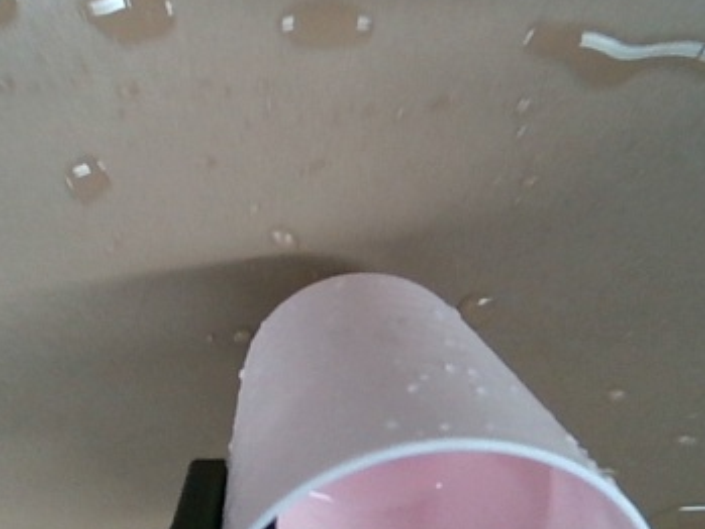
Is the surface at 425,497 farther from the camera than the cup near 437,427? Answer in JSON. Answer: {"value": true}
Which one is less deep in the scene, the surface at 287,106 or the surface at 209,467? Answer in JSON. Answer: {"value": "surface at 209,467"}
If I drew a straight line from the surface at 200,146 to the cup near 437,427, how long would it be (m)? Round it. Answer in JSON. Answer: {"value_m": 0.10}
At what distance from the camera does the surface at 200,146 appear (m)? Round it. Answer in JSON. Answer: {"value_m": 0.19}
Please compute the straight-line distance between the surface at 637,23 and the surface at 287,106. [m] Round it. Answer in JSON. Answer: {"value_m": 0.09}
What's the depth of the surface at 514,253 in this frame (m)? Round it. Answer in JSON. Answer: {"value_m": 0.21}
